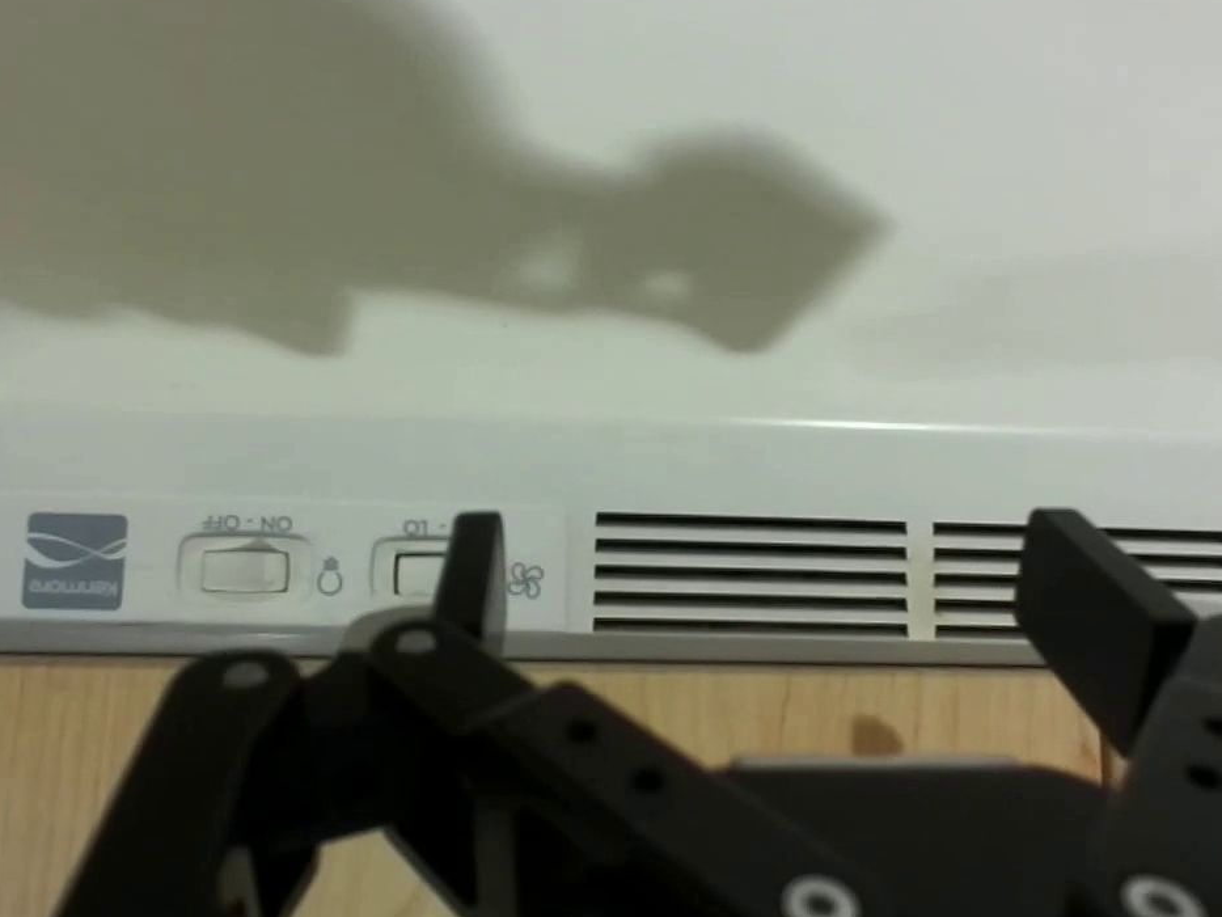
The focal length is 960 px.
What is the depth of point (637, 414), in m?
0.245
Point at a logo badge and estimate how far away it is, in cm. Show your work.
Position in the image: (72, 562)
Edge pixels: (23, 559), (124, 564)
Apparent size = √((124 - 23)² + (564 - 559)²) = 101 px
Physical size ≈ 2.3 cm
Depth = focal length · physical size / apparent size = 960 · 2.3 / 101 = 21.9 cm
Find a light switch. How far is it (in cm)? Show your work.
Position in the image: (242, 570)
Edge pixels: (201, 568), (288, 568)
Apparent size = 288 - 201 = 87 px
Physical size ≈ 2.1 cm
Depth = focal length · physical size / apparent size = 960 · 2.1 / 87 = 23.2 cm
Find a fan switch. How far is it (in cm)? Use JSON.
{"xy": [417, 574], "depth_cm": 23.8}
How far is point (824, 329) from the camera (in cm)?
24.5
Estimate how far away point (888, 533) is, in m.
0.250
